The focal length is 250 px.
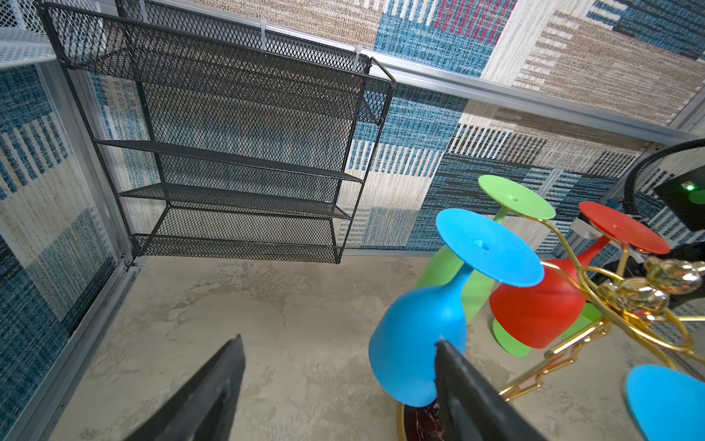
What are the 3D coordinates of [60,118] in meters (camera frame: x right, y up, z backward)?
(-0.401, 0.127, -0.355)

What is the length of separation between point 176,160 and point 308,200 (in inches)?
9.62

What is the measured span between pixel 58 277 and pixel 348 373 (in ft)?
1.495

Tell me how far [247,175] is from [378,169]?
0.270m

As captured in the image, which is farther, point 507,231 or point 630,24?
point 630,24

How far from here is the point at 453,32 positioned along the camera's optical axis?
40.3 centimetres

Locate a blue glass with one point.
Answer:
(415, 344)

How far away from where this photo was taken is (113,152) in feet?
1.381

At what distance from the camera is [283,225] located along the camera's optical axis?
1.692ft

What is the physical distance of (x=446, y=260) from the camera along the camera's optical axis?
30.6 centimetres

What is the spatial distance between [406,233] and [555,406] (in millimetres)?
394

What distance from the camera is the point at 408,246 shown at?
26.74 inches

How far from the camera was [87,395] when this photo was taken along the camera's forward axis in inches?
12.08

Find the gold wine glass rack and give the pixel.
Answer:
(625, 294)

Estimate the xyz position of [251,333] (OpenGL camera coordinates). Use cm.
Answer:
(-14.3, -18.5, -40.5)

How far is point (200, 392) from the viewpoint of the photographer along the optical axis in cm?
6.6

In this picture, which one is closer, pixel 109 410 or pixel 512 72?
pixel 109 410

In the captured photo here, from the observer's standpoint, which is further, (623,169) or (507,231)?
(623,169)

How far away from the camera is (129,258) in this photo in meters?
0.490
